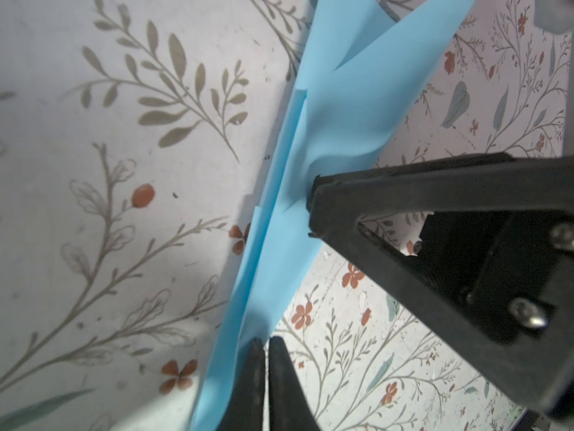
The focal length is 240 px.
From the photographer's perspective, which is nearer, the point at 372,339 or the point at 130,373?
the point at 130,373

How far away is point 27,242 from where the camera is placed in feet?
0.201

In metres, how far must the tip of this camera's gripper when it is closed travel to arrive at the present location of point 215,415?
0.037

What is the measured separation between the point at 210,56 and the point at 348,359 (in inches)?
6.09

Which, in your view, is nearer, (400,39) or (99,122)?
(99,122)

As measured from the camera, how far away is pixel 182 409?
0.304 ft

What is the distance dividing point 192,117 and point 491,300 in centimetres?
11.1

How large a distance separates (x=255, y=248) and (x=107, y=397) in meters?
0.069

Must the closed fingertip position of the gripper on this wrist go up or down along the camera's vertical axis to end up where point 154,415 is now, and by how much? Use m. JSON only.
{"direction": "down", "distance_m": 0.020}

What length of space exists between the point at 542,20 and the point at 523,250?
24.1 cm

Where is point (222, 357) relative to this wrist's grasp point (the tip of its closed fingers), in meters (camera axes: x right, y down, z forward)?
(-0.018, 0.005, 0.003)

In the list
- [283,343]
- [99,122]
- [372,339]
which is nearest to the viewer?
[99,122]

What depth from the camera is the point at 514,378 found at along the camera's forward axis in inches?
2.84

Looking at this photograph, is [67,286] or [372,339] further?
[372,339]

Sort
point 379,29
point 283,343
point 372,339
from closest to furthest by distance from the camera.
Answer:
1. point 283,343
2. point 379,29
3. point 372,339

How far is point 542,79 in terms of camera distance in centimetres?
22.2

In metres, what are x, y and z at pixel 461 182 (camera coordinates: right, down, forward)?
(0.048, -0.009, 0.070)

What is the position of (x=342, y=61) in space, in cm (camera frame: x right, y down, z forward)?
(2.3, -6.3, 10.6)

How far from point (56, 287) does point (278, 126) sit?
89 millimetres

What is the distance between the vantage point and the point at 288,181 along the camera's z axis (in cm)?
9.9

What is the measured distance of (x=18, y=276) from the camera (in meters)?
0.061

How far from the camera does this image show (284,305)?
108 millimetres

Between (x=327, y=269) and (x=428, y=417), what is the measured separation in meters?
0.180

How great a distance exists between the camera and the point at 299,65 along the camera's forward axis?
0.320 ft

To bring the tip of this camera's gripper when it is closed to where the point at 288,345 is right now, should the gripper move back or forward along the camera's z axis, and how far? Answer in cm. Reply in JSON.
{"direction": "forward", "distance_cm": 2.2}

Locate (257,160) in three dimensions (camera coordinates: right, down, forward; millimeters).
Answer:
(-12, -20, 94)

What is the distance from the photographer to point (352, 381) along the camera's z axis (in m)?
0.147
